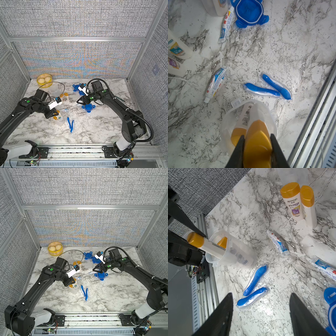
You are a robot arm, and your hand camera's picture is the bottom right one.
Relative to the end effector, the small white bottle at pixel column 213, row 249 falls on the left.
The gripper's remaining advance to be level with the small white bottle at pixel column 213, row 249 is 13.3 centimeters.
